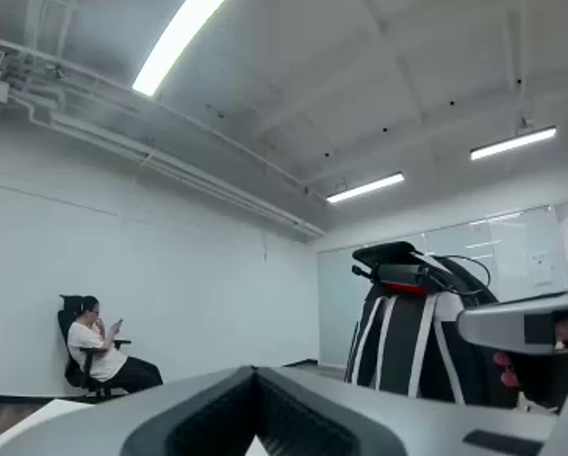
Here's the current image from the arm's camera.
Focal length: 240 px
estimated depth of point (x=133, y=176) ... 2.6 metres
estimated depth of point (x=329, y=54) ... 2.4 metres
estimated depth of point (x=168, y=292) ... 2.6 metres
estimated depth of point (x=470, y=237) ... 3.4 metres
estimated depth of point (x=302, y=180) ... 4.3 metres
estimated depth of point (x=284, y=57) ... 2.5 metres
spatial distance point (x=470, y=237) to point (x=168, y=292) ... 4.6 metres
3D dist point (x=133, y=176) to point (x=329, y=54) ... 2.7 metres
